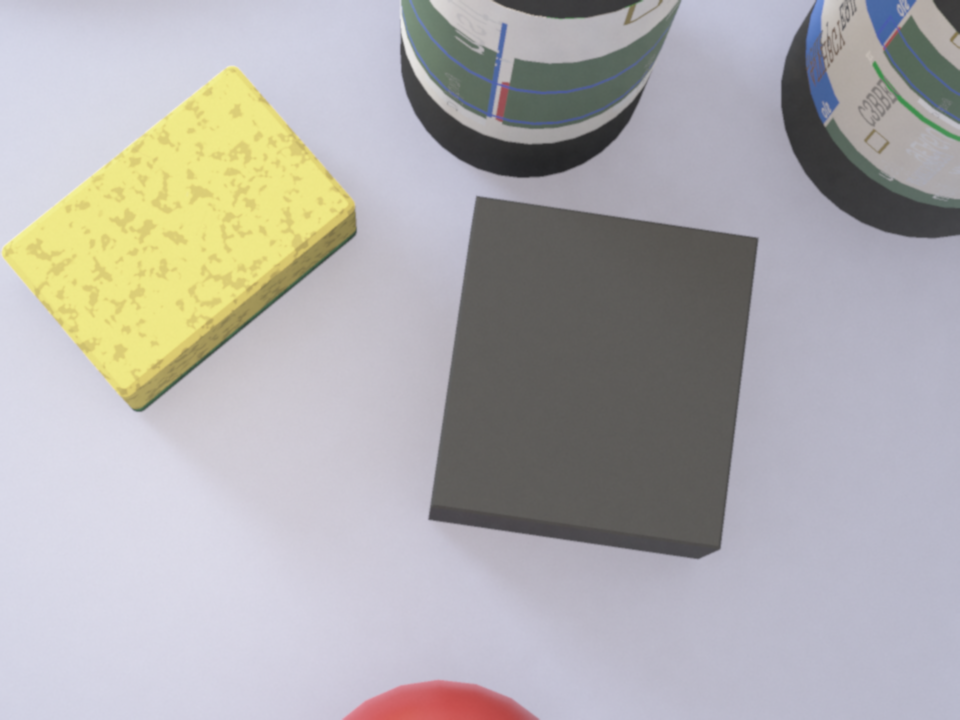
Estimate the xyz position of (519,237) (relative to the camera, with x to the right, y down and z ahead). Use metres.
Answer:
(0.011, -0.034, 0.580)

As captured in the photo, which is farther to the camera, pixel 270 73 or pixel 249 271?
pixel 270 73

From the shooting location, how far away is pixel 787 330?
62.4 centimetres

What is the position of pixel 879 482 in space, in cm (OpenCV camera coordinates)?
(12.0, 3.7, 61.8)

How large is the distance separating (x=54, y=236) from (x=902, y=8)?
0.799 feet

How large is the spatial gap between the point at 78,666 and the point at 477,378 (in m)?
0.146

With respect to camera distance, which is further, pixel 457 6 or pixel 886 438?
pixel 886 438

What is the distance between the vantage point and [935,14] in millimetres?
482

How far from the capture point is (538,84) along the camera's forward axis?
53.2 centimetres

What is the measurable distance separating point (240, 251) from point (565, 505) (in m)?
0.117

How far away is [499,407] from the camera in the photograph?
0.572 meters

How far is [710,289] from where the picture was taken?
580 mm

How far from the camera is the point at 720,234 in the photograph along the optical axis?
583 millimetres

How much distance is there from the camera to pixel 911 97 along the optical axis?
20.71 inches

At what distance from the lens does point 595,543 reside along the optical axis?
0.607 m

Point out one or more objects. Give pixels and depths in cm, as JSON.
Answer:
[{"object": "box", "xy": [595, 379], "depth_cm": 57.5}]

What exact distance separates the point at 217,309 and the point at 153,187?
1.57 inches
